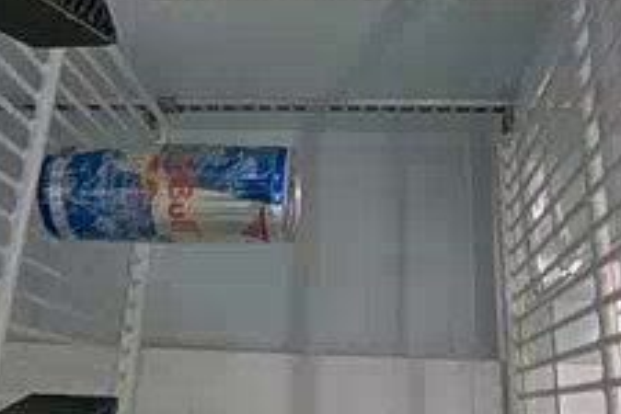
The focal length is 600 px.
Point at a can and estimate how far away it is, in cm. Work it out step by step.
Position in the image: (197, 194)
Endpoints: (40, 193), (299, 193)
Span in pixels = 299 − 40 = 259 px
True span ≈ 13.4 cm
Depth = focal length × true span / span in pixels = 600 × 13.4 / 259 = 31.0 cm
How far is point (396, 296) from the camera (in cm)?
46.4
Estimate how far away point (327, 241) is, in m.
0.481
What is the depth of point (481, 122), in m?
0.480
